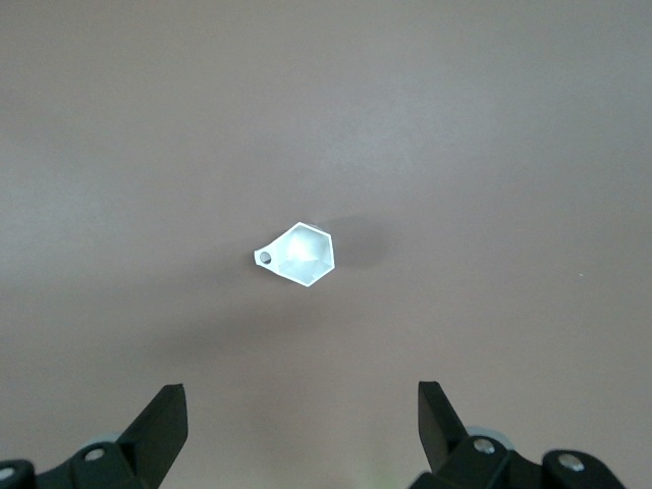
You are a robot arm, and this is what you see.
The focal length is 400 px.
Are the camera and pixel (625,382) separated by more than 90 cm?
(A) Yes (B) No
(B)
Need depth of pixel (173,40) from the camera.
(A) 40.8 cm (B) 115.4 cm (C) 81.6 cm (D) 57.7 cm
(D)
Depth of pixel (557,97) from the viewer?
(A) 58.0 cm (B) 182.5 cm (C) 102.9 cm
(A)
